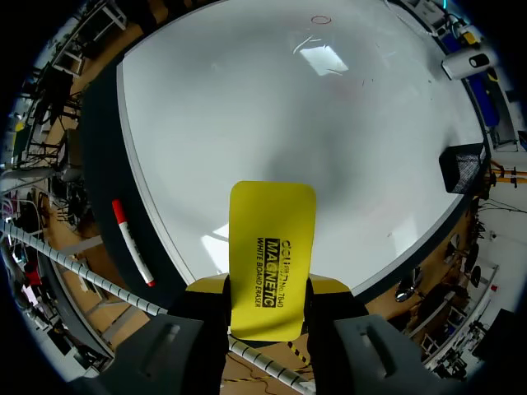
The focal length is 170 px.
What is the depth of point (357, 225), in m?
0.196
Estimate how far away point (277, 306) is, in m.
0.086
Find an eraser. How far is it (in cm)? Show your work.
Pixel: (272, 254)
Edge pixels: (228, 260), (311, 263)
Size in the image = sqrt((311 - 228)^2 + (263 - 260)^2) = 83 px
True size: about 4.4 cm
Distance from the camera = focal length * true size / size in the image = 170 * 4.4 / 83 = 9.0 cm
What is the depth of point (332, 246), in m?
0.198
